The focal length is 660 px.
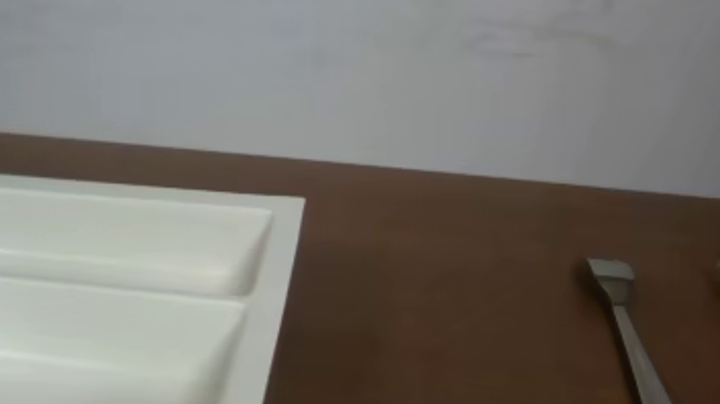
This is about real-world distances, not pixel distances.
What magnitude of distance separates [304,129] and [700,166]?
13.71 inches

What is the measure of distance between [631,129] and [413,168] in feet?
0.617

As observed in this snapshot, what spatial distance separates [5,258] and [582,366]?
38.1cm

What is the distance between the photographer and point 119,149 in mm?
619

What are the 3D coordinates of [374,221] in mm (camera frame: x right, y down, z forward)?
(9, 16, 536)

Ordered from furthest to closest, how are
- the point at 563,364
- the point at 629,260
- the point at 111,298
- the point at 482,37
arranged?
1. the point at 482,37
2. the point at 629,260
3. the point at 563,364
4. the point at 111,298

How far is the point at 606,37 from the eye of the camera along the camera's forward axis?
1.908ft

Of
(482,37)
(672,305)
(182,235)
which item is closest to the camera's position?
(182,235)

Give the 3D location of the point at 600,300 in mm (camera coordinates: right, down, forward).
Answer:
(157, 66, 463)

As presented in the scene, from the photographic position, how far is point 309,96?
0.612m

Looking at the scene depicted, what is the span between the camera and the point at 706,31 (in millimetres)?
577

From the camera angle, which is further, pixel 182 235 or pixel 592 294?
pixel 592 294

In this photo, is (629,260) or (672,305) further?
(629,260)

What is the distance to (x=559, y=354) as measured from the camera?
1.340 ft

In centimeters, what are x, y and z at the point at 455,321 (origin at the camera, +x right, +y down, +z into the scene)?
(5.8, 7.5, 42.7)

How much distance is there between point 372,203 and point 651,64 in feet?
0.845

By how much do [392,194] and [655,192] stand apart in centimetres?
23.9

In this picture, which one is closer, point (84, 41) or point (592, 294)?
point (592, 294)

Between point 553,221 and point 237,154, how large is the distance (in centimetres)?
28.9

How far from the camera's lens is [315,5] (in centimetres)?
57.8

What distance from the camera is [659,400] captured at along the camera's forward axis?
0.374 meters

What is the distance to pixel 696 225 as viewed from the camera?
0.576m

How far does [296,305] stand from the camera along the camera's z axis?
0.426 meters
